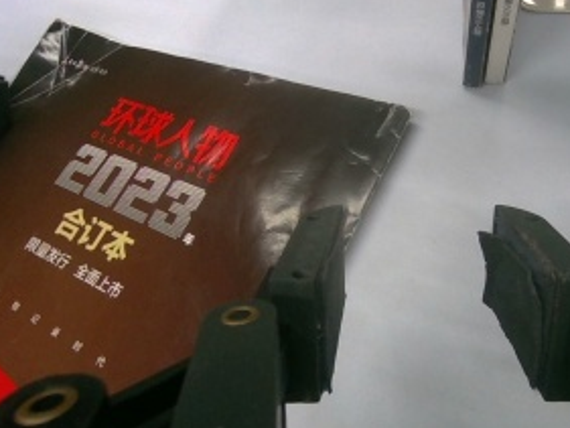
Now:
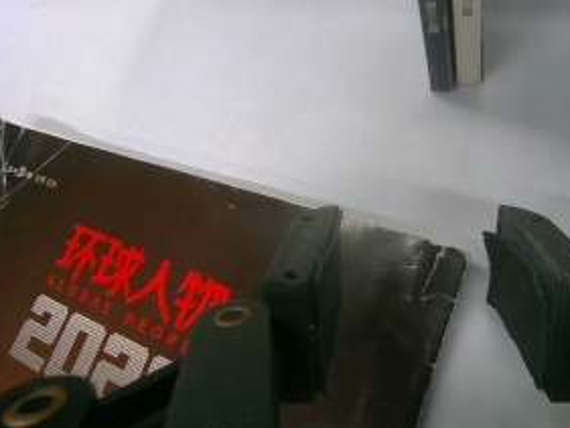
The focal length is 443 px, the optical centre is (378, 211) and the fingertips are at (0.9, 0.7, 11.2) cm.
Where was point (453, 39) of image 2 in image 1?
[489, 42]
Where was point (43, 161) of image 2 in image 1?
[99, 57]
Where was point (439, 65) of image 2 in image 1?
[474, 63]
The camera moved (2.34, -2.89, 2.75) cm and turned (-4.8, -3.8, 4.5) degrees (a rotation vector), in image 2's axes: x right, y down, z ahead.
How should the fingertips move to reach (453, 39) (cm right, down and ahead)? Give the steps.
Same point in image 1: (489, 42)
Lens distortion: small
With the camera's turn undone = (489, 42) rotated by (4.8, 3.8, -4.5) degrees = (510, -16)
Shift in x = 510 − 453 = 57 px
Pixels from centre = 510 − 378 = 132 px
Depth = (focal length × move right − pixels from centre × move ahead) / shift = (443 × 2.34 − 132 × 2.75) / 57 = (1036.62 − 363) / 57 = 673.62 / 57 = 11.8 cm
Right of the camera = (x − centre x) × depth / focal length = (453 − 378) × 11.8 / 443 = 2.0 cm
Down from the camera = (y − centre y) × depth / focal length = (39 − 211) × 11.8 / 443 = -4.6 cm
From the fingertips = (right, down, depth) − fingertips = (2.0, -4.6, 11.8) − (0.9, 0.7, 11.2) = (1.1, -5.3, 0.6) cm
Between the fingers? no
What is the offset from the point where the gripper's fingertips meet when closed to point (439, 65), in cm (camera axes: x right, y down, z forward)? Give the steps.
Same point in image 1: (474, 63)
Lens distortion: small
With the camera's turn undone = (474, 63) rotated by (4.8, 3.8, -4.5) degrees = (495, 9)
Shift in x = 495 − 439 = 56 px
Pixels from centre = 495 − 378 = 117 px
Depth = (focal length × move right − pixels from centre × move ahead) / shift = (443 × 2.34 − 117 × 2.75) / 56 = (1036.62 − 321.75) / 56 = 714.87 / 56 = 12.8 cm
Right of the camera = (x − centre x) × depth / focal length = (439 − 378) × 12.8 / 443 = 1.8 cm
Down from the camera = (y − centre y) × depth / focal length = (65 − 211) × 12.8 / 443 = -4.2 cm
From the fingertips = (right, down, depth) − fingertips = (1.8, -4.2, 12.8) − (0.9, 0.7, 11.2) = (0.9, -4.9, 1.6) cm
Between the fingers? no
